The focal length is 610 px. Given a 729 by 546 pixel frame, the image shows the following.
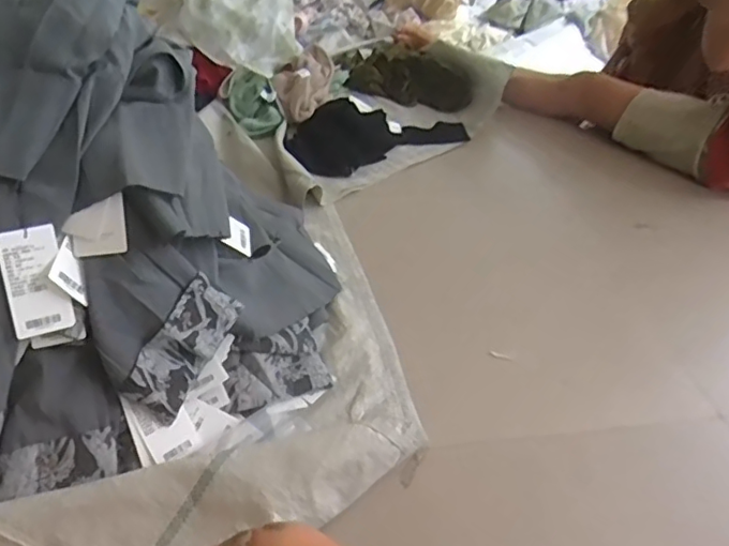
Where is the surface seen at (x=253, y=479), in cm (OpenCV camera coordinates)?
(-13.0, 24.0, 70.0)

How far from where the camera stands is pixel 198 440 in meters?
0.767

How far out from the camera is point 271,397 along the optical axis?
2.776ft

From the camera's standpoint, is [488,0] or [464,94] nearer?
[464,94]

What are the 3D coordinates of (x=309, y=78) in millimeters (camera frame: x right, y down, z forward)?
(-129, -446, 1394)

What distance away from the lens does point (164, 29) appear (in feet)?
4.664

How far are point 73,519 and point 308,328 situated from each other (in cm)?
40.6

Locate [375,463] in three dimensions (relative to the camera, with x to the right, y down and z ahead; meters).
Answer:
(0.012, 0.231, 0.747)

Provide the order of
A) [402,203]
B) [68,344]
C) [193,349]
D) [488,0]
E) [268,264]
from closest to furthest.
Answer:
[68,344] < [193,349] < [268,264] < [402,203] < [488,0]

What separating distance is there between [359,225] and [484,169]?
330 millimetres

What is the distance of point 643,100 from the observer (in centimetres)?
141.0

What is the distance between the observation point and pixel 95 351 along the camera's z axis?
2.331 ft

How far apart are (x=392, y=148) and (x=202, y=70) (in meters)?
0.478

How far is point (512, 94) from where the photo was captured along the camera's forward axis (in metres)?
1.590

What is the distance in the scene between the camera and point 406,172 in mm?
1324

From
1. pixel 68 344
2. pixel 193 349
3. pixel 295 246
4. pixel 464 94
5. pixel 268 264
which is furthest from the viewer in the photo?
pixel 464 94

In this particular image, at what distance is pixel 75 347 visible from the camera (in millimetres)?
700

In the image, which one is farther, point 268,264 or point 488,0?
point 488,0

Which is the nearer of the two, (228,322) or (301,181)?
(228,322)

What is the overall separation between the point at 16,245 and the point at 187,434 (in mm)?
310

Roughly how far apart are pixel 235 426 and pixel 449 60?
3.554ft

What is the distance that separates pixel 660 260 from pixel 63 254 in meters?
1.120

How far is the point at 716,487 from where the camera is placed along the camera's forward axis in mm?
841
